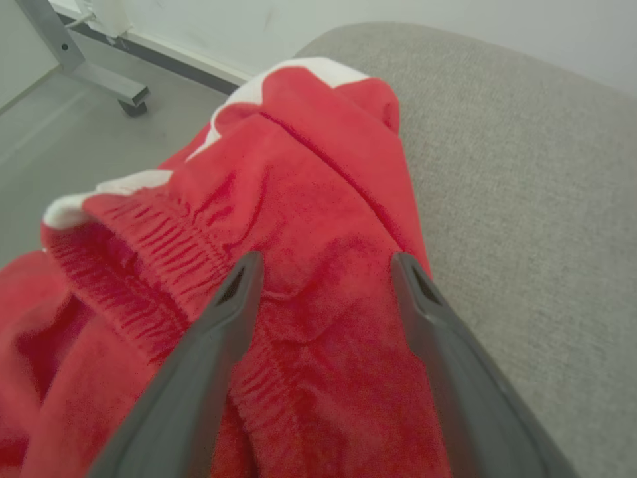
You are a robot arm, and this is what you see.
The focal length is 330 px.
The point at <285, 125>: less than 6.4 cm from camera? No.
i need the depth for the point at <573, 450>
Roughly is fine. 9 cm.
What's the camera depth reading for the point at <616, 382>? Roughly is fine. 10 cm.
